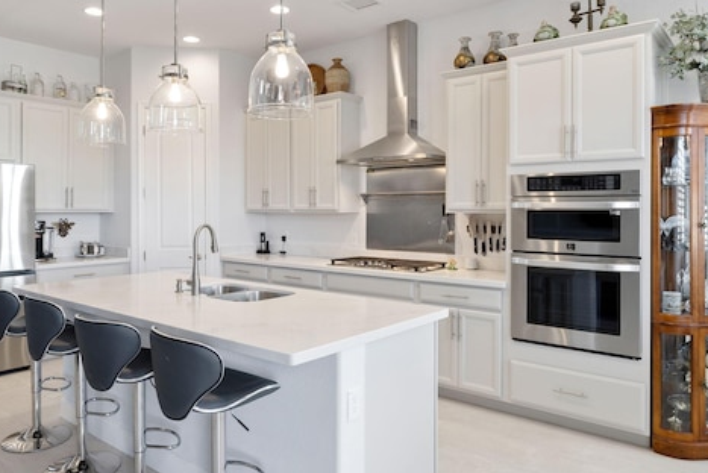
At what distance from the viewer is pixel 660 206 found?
327 cm

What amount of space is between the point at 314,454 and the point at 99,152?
4.28m

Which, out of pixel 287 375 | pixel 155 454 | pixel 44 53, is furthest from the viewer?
pixel 44 53

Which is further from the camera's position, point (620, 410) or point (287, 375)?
point (620, 410)

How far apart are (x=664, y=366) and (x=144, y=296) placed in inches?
115

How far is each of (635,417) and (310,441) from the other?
6.92ft

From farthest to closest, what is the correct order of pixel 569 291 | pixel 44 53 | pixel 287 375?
1. pixel 44 53
2. pixel 569 291
3. pixel 287 375

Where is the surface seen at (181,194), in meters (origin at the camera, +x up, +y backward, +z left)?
(0.41, -5.30, 1.70)

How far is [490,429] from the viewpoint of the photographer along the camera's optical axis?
3531 millimetres

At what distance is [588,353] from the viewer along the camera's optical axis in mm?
3460

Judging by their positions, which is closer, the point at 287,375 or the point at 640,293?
the point at 287,375

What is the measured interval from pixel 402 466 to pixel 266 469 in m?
0.60

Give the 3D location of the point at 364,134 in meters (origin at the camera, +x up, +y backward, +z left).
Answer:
(0.96, -5.12, -0.09)

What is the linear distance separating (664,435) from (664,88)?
208 cm

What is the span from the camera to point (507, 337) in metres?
3.76

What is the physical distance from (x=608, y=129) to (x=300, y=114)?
1.88m

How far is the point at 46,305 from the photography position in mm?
2588

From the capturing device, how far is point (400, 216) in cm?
491

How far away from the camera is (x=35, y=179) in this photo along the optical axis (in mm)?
4696

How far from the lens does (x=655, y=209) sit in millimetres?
3266

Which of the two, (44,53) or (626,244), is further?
(44,53)

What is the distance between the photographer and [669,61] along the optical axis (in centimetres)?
329

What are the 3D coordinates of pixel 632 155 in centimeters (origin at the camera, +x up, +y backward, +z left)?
(47, -326, -159)
